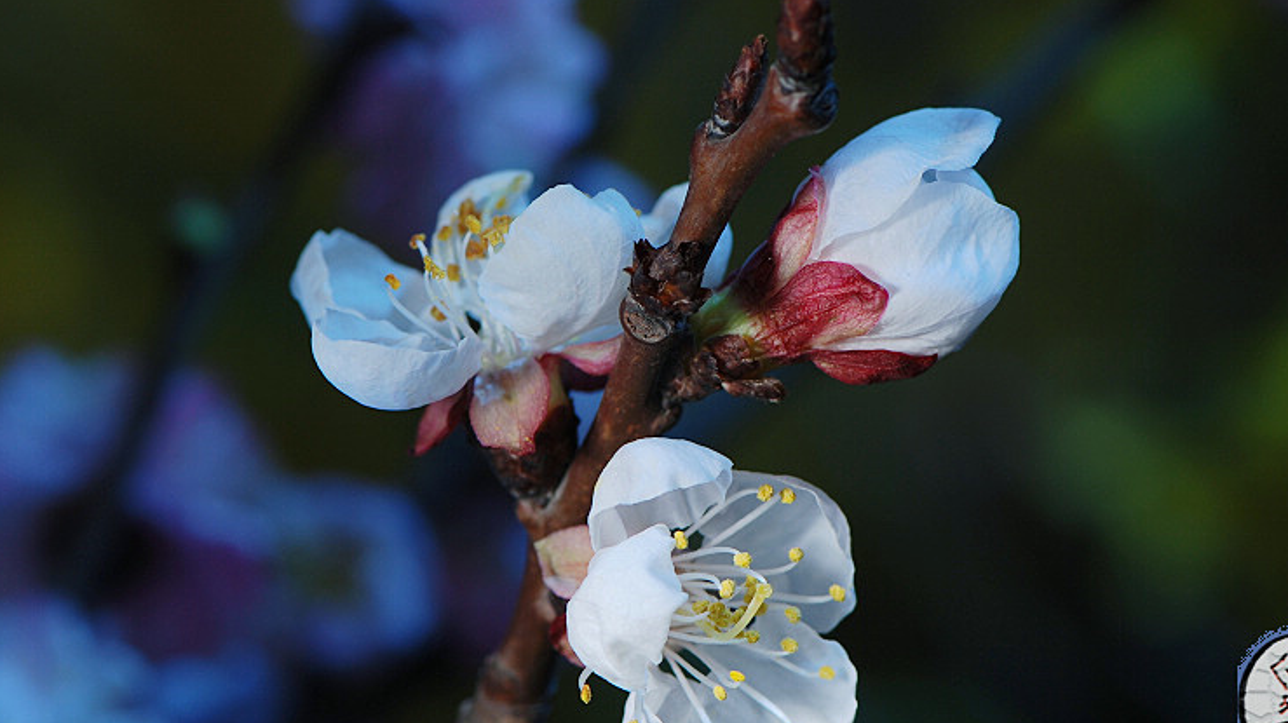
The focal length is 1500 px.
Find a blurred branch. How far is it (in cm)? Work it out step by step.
Position in the image: (189, 312)
Opposite edges: (58, 579), (372, 9)
Apparent size = sqrt((372 - 58)^2 + (579 - 9)^2) = 651 px
Actual size ≈ 8.8 cm
Depth = focal length * actual size / apparent size = 1500 * 8.8 / 651 = 20.3 cm
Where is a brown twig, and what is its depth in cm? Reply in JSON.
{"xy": [642, 380], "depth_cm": 12.2}
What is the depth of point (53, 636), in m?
0.196
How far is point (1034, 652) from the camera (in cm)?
27.5
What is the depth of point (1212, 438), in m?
0.280
